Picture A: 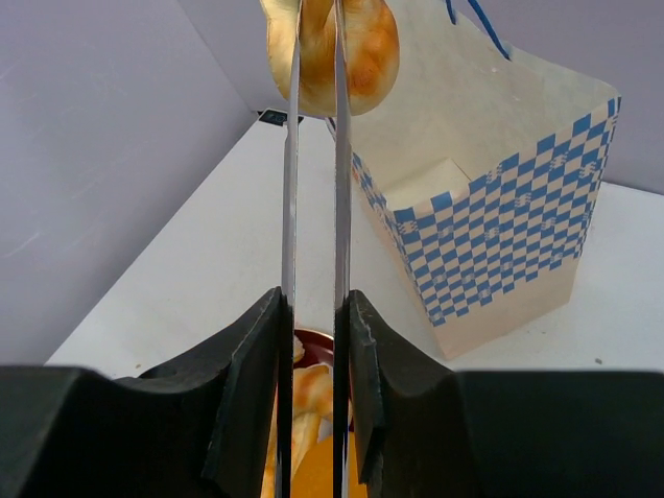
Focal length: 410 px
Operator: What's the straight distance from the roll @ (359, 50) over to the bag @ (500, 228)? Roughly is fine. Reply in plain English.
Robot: Straight-line distance, the roll @ (359, 50) to the bag @ (500, 228): 176 mm.
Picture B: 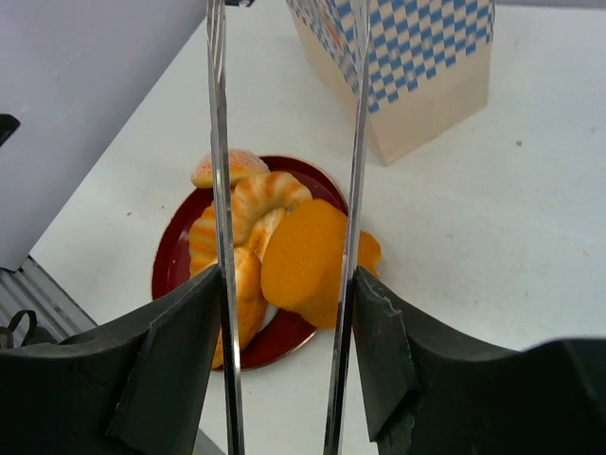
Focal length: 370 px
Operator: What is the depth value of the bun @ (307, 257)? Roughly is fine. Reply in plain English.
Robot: From where the picture was taken, the bun @ (307, 257) is about 360 mm away.
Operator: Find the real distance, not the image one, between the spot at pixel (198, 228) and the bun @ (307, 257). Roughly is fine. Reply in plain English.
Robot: Going straight from the spot at pixel (198, 228) to the bun @ (307, 257) covers 207 mm.
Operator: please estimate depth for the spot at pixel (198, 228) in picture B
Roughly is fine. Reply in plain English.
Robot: From where the picture was taken, the spot at pixel (198, 228) in picture B is about 504 mm away.
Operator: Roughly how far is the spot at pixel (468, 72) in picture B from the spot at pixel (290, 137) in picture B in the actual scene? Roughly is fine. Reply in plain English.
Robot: Going straight from the spot at pixel (468, 72) in picture B to the spot at pixel (290, 137) in picture B covers 267 mm.
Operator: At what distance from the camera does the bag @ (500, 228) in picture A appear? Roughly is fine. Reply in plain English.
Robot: Measured from the camera, the bag @ (500, 228) in picture A is 290 mm away.
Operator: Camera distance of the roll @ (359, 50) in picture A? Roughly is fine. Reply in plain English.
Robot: The camera sees the roll @ (359, 50) in picture A at a depth of 169 mm.
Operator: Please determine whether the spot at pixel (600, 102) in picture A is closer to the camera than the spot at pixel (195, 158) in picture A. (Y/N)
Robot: Y
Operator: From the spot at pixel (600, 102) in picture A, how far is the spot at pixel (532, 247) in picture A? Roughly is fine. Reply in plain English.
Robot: Straight-line distance, the spot at pixel (600, 102) in picture A to the spot at pixel (532, 247) in picture A: 119 mm.
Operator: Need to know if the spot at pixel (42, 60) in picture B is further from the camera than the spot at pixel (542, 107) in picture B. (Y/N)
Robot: Y
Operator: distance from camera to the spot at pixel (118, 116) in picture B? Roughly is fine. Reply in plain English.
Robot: The z-distance from the camera to the spot at pixel (118, 116) in picture B is 803 mm.
